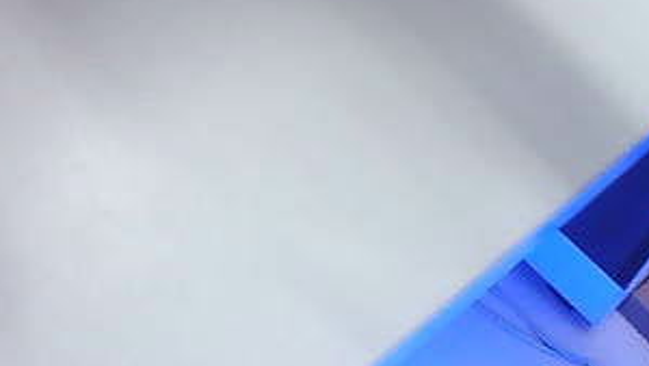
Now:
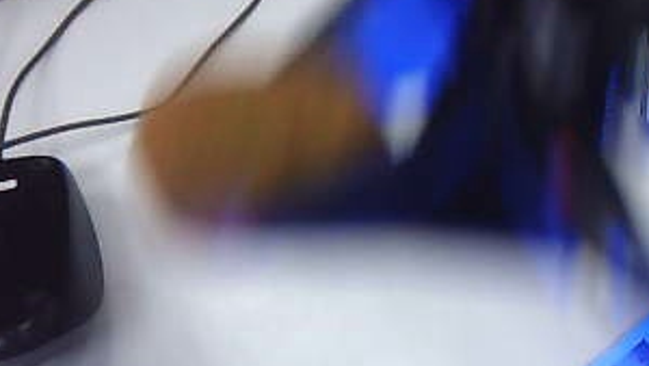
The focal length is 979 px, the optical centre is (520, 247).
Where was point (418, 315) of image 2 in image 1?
[264, 231]
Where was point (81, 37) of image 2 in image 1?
out of view
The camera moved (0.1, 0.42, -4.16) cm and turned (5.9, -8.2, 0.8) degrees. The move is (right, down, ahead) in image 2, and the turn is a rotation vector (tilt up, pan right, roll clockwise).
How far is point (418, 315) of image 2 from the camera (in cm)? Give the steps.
In image 1: (264, 231)
Lens distortion: small
Corrected for the turn = (264, 231) rotated by (-5.9, 8.2, -0.8) degrees = (409, 334)
Disparity in y = 334 - 315 = 19 px
Pixels from centre = 334 - 247 = 87 px
Depth = (focal length * move down - pixels from centre * move ahead) / disparity = (979 * 0.42 - 87 * (-4.16)) / 19 = (411.18 - (-361.92)) / 19 = 773.1 / 19 = 40.7 cm
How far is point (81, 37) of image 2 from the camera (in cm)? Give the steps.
In image 1: out of view, so can't triangulate
Estimated depth ≈ 47.6 cm
